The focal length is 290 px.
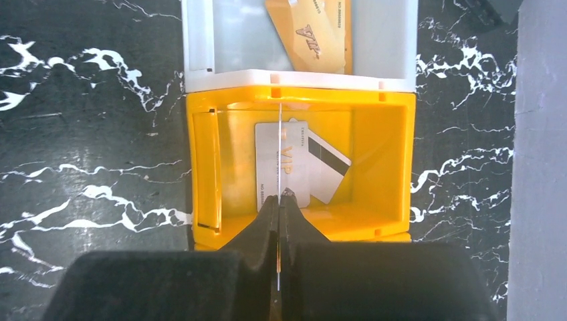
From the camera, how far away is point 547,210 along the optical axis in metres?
0.39

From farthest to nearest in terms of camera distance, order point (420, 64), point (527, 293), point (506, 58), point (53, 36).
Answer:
1. point (527, 293)
2. point (506, 58)
3. point (420, 64)
4. point (53, 36)

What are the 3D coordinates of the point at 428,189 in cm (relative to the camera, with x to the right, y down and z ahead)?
(18.2, 3.3, 36.3)

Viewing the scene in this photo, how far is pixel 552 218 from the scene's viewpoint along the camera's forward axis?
15.17 inches

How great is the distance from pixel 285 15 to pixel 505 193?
39.9 cm

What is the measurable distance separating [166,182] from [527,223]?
1.596 ft

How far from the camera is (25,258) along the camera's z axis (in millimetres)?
222

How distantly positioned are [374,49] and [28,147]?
29.7 cm

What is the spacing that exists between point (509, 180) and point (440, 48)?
0.23 m

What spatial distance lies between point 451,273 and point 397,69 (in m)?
0.24

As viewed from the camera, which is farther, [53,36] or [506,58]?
[506,58]

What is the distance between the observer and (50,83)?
0.22 metres

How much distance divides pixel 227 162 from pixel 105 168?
99mm

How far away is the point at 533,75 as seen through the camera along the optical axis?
0.39 metres

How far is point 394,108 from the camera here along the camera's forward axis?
0.812ft

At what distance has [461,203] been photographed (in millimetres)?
387

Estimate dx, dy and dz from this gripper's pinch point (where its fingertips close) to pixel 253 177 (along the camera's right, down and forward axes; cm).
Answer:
(-2.7, -0.6, 12.5)

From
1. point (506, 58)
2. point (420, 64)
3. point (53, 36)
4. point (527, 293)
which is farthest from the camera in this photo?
point (527, 293)

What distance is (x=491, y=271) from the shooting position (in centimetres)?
42.6

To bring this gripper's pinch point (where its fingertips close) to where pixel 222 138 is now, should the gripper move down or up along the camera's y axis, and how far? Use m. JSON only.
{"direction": "up", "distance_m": 0.041}

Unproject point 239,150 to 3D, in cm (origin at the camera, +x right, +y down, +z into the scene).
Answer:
(-4.1, -1.2, 26.7)

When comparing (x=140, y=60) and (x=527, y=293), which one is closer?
(x=140, y=60)

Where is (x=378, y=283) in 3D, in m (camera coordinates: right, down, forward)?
(0.010, 0.013, 0.031)

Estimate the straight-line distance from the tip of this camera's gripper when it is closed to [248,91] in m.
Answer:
0.08

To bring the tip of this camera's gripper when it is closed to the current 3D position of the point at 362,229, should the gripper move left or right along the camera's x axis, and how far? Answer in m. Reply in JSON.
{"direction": "right", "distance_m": 0.066}

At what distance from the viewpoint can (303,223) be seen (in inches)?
3.98

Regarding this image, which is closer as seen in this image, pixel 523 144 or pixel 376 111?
pixel 376 111
